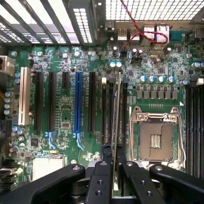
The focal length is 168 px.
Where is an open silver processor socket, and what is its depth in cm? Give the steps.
Position in the image: (156, 139)
Endpoints: (130, 137), (182, 138)
Span in the image = √((182 - 130)² + (138 - 137)²) = 52 px
True span ≈ 7.6 cm
Depth = focal length · true span / span in the image = 168 · 7.6 / 52 = 24.6 cm
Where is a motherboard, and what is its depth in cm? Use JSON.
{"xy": [66, 123], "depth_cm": 25.5}
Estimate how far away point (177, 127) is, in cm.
24.6
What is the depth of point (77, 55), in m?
0.257
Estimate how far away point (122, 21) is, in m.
0.223
